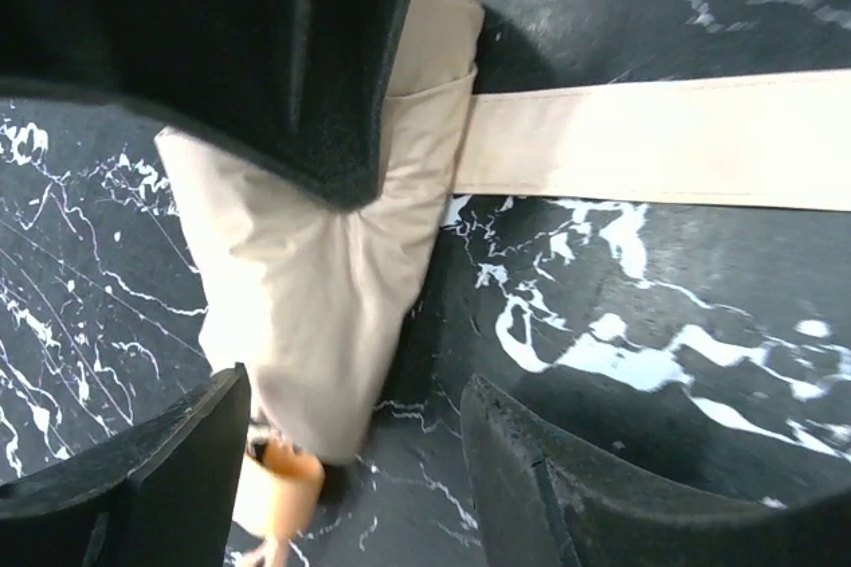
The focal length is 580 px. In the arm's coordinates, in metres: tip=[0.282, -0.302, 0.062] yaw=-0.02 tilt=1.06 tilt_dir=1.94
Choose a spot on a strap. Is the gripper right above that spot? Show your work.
Strap: at (799, 140)
Where the gripper would land: (426, 379)
Offset right in the picture ≈ 0.098 m
Offset up in the picture ≈ 0.057 m
Picture right, in the arm's axes = (cos(yaw), sin(yaw)) = (cos(-0.02), sin(-0.02)) = (1.000, -0.020)
Picture up, in the arm's axes = (-sin(yaw), cos(yaw)) = (0.020, 1.000)
Move = offset right × picture right + offset up × picture up = 0.098 × (1.000, -0.020) + 0.057 × (0.020, 1.000) = (0.099, 0.055) m
New position = tip + move = (0.282, -0.302) + (0.099, 0.055) = (0.381, -0.247) m
Length of the move = √(0.099² + 0.055²) = 0.113 m
Lined up (within 0.02 m)? 0.113 ≥ 0.02, so no
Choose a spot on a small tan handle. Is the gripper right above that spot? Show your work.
Small tan handle: at (281, 480)
Where the gripper would land: (426, 379)
Offset right in the picture ≈ -0.038 m
Offset up in the picture ≈ -0.032 m
Picture right, in the arm's axes = (cos(yaw), sin(yaw)) = (cos(-0.02), sin(-0.02)) = (1.000, -0.020)
Picture up, in the arm's axes = (-sin(yaw), cos(yaw)) = (0.020, 1.000)
Move = offset right × picture right + offset up × picture up = -0.038 × (1.000, -0.020) + (-0.032) × (0.020, 1.000) = (-0.039, -0.031) m
New position = tip + move = (0.282, -0.302) + (-0.039, -0.031) = (0.243, -0.333) m
Length of the move = √((-0.039)² + (-0.031)²) = 0.050 m
Lined up (within 0.02 m)? 0.050 ≥ 0.02, so no
